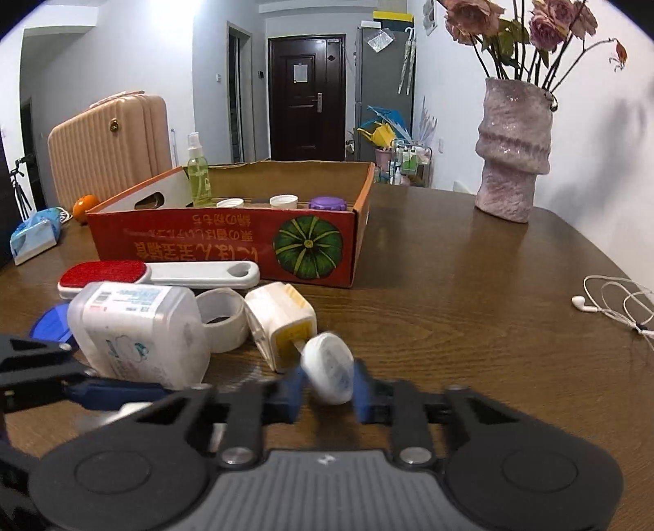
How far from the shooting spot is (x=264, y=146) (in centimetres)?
430.2

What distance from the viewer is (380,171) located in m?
2.528

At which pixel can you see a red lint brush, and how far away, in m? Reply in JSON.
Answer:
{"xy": [155, 274], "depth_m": 0.246}

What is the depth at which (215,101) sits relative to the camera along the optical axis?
2.566m

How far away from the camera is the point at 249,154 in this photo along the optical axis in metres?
3.806

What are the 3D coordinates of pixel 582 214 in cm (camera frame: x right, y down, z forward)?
(51.7, -16.0, 44.0)

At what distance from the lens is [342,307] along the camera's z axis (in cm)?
24.7

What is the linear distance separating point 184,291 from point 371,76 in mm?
3028

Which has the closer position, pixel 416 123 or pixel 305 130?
pixel 416 123

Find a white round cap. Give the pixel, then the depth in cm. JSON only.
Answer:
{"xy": [329, 367], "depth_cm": 15.5}

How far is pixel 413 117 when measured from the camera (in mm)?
2427

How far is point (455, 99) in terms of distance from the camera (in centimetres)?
125.3

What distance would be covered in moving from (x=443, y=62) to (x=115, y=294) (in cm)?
204.9

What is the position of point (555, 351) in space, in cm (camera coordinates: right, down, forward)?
(18.7, 4.8, 19.6)

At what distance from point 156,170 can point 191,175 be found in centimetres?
21.3

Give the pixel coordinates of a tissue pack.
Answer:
[34,239]

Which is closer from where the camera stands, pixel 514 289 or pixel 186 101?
pixel 514 289

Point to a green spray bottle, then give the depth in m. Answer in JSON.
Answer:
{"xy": [197, 171], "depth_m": 0.410}

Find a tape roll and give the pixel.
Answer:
(222, 318)

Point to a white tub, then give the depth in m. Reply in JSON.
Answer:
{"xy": [138, 331], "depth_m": 0.133}

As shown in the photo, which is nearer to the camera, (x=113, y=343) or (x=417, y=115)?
(x=113, y=343)

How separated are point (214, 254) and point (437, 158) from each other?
1808 millimetres

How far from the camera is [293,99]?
3.990 metres
